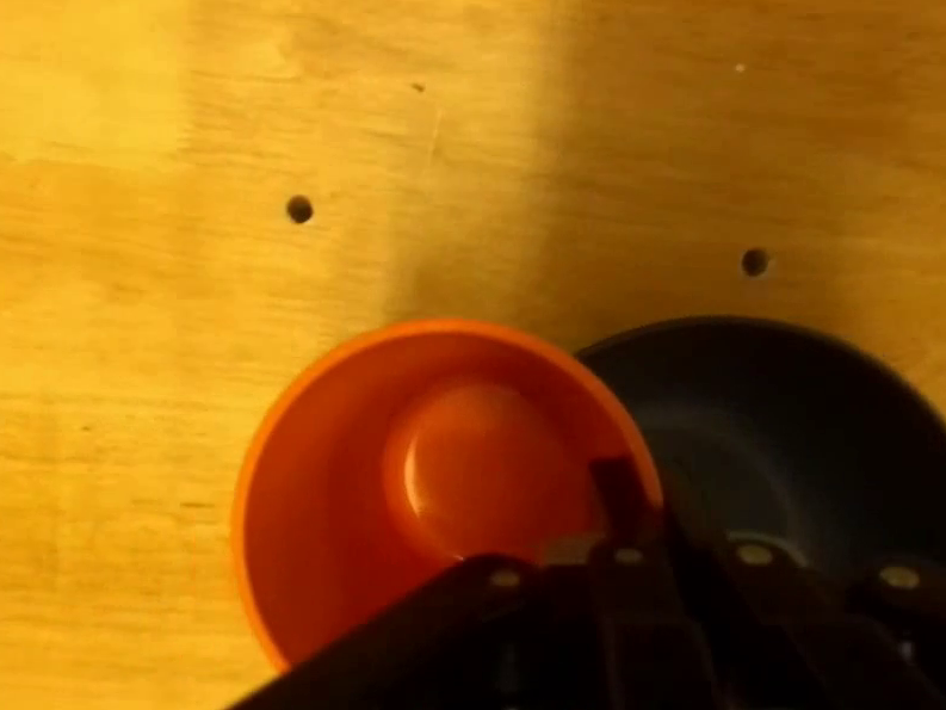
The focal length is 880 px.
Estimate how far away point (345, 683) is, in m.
0.098
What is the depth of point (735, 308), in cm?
30.9
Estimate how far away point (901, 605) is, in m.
0.115
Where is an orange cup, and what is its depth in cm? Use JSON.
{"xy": [431, 437], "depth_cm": 23.2}
